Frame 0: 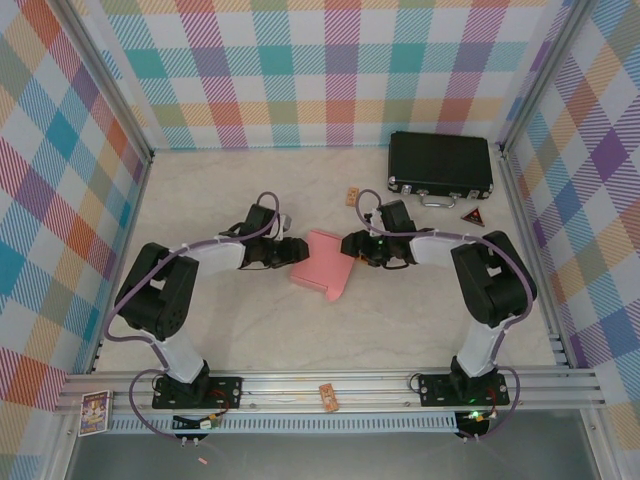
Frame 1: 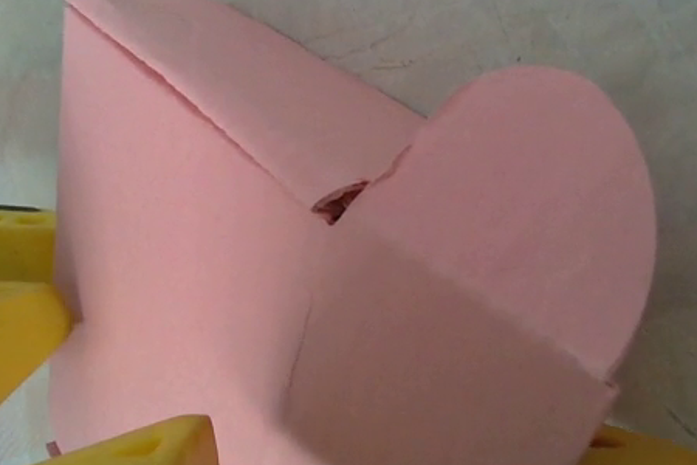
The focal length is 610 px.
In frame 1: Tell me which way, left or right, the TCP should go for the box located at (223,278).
Left.

